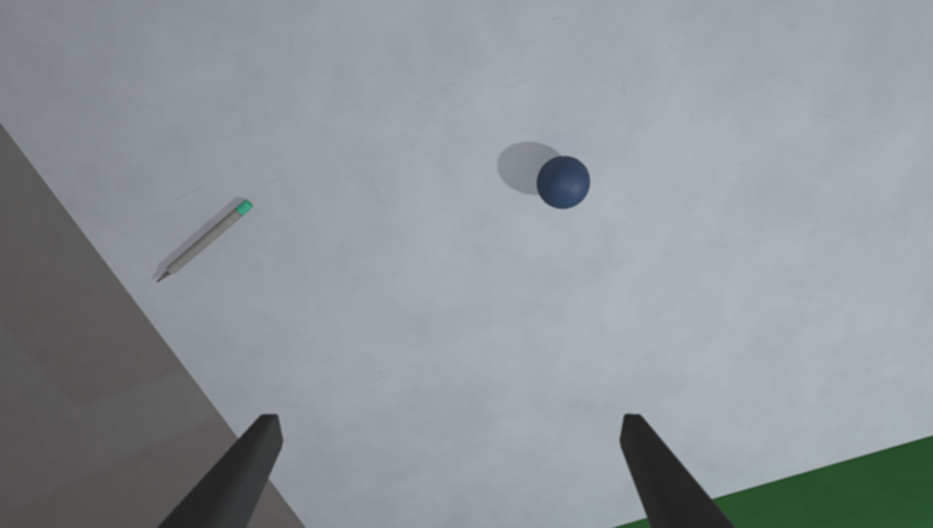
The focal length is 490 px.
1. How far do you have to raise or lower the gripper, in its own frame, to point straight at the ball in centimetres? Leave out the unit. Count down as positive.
-1.0
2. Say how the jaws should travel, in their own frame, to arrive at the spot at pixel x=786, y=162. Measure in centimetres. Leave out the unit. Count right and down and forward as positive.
[25.8, -1.3, 27.6]
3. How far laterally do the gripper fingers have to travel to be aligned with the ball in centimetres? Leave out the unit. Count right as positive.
7.4
